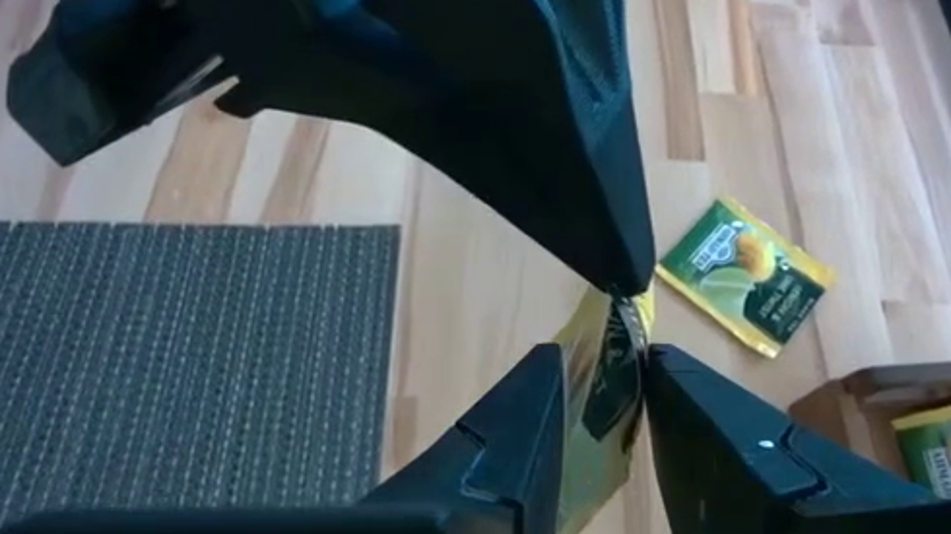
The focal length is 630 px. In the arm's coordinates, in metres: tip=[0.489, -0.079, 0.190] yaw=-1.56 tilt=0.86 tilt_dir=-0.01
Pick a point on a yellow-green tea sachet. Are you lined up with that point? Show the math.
Yellow-green tea sachet: at (738, 270)
Spot straight below the gripper: (614, 387)
Error right in the picture: about 0.091 m
Error up in the picture: about 0.126 m
Picture right, in the arm's axes = (cos(yaw), sin(yaw)) = (cos(-1.56), sin(-1.56)) = (0.011, -1.000)
Picture up, in the arm's axes = (-sin(yaw), cos(yaw)) = (1.000, 0.011)
Move = error right * picture right + error up * picture up = 0.091 * (0.011, -1.000) + 0.126 * (1.000, 0.011) = (0.127, -0.090) m
Target = tip + move = (0.489, -0.079) + (0.127, -0.090) = (0.616, -0.169) m
Distance to move = sqrt(0.127^2 + (-0.090)^2) = 0.156 m
Lined up (within 0.02 m)? 0.156 >= 0.02, so no
